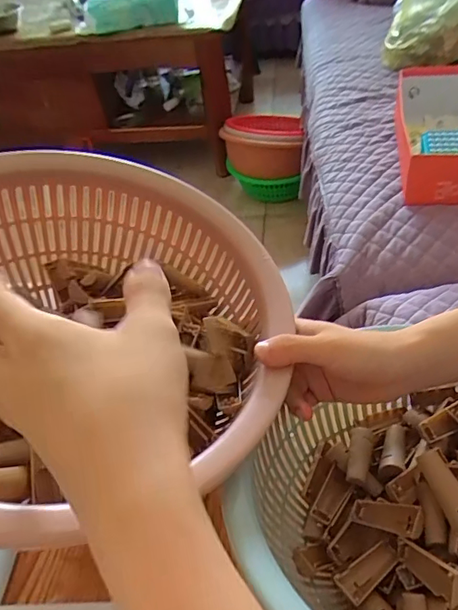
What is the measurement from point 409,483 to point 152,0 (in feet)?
5.013

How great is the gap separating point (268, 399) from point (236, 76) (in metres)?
1.802

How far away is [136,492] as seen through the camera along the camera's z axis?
0.482 ft

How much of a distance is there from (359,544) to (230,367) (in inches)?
6.03

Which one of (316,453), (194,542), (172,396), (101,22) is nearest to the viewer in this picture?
(194,542)

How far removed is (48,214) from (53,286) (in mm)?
61

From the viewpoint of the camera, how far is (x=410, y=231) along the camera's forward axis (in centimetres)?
78.3

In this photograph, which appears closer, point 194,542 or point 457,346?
point 194,542

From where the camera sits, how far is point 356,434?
0.389 metres

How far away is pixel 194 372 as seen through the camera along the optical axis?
0.321 meters

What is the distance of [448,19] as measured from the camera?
100.2 centimetres

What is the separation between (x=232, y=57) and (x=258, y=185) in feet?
1.759

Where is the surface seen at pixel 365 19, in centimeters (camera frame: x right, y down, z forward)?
(39.0, -81.3, 141.7)

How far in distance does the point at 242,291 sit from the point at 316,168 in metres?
0.716

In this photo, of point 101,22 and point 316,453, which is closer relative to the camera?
point 316,453

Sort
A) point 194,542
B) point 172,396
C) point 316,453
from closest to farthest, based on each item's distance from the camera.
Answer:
1. point 194,542
2. point 172,396
3. point 316,453

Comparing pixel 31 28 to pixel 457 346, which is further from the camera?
pixel 31 28

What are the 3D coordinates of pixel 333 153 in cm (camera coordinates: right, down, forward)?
(21.2, -30.6, 100.1)

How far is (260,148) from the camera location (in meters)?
1.510

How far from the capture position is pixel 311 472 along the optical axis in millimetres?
386

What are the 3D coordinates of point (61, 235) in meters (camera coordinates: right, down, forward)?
(-0.141, -0.058, 0.429)

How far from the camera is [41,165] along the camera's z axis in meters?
0.392

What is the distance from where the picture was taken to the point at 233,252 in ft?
1.291
